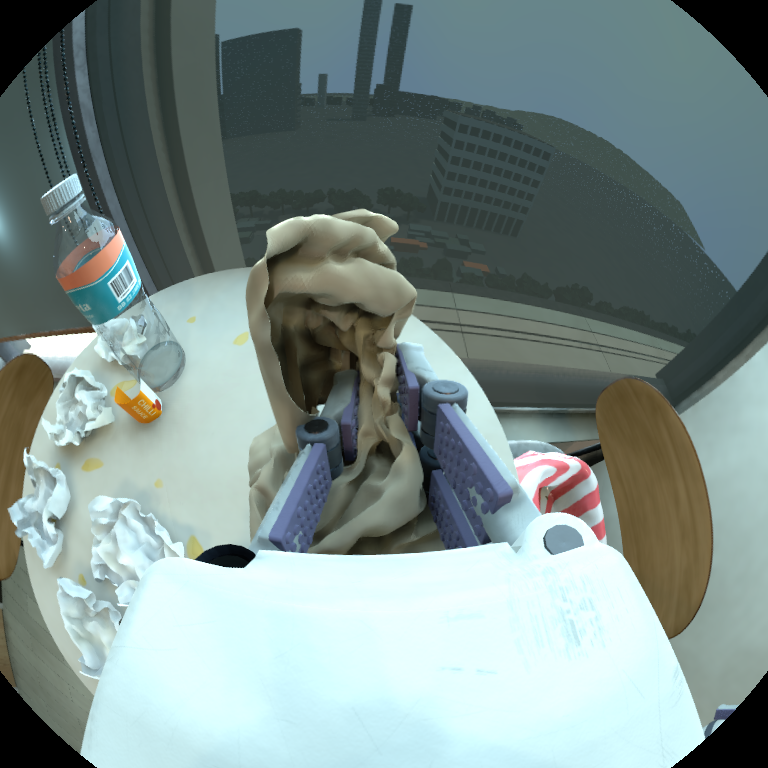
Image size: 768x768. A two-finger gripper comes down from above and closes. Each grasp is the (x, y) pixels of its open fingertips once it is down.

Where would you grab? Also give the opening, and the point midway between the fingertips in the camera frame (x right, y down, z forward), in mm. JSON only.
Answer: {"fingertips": [[128, 437], [173, 391]], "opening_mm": 68, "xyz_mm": [-228, 29, 216]}

